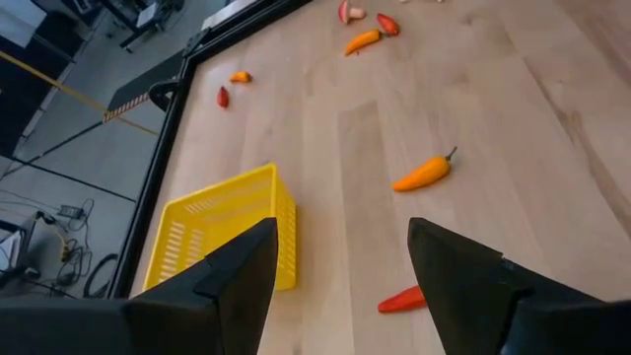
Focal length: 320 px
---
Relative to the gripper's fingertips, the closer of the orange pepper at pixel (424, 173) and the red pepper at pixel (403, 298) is the red pepper.
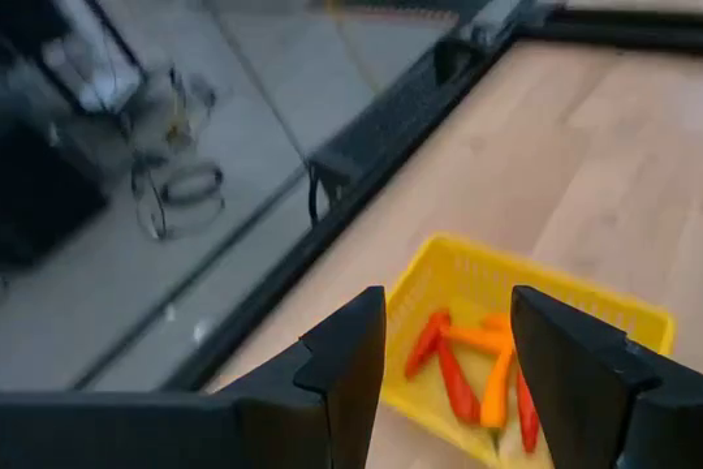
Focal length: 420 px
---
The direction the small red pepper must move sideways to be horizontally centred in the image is left.
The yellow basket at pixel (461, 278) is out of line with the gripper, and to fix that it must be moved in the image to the left.
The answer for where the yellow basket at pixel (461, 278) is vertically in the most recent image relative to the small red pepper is up.
